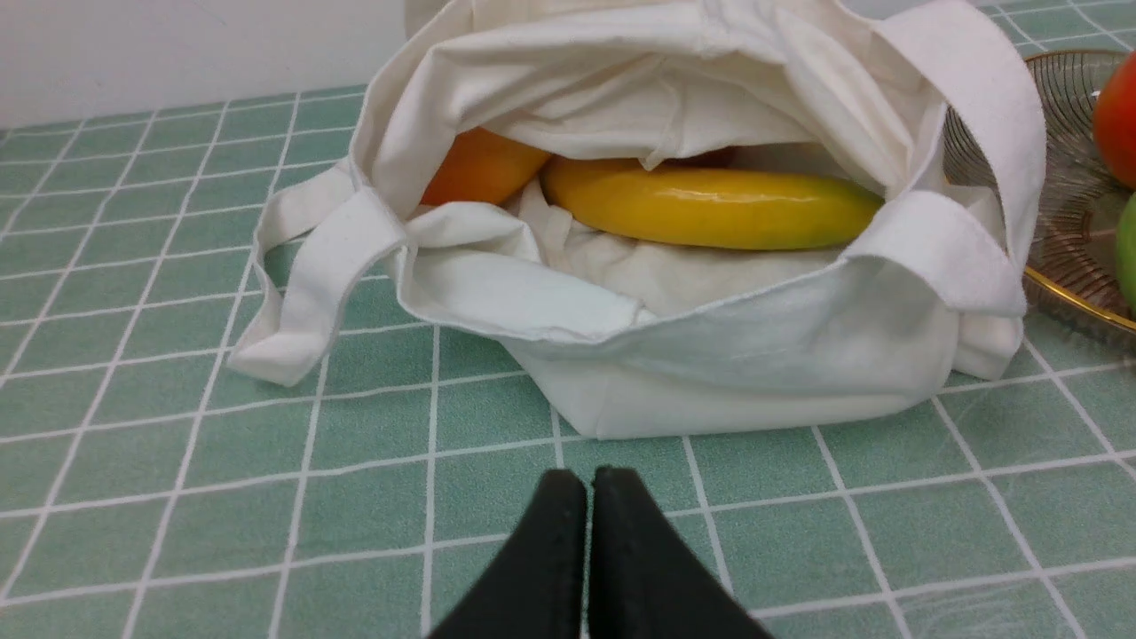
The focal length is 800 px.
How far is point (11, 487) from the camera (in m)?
0.31
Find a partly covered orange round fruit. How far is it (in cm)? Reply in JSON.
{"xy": [479, 165], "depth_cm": 35.1}
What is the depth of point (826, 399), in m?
0.28
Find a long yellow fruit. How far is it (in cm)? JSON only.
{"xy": [710, 208], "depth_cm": 34.5}
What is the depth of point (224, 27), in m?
0.53
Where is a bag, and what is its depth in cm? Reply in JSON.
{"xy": [729, 355], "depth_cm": 24.6}
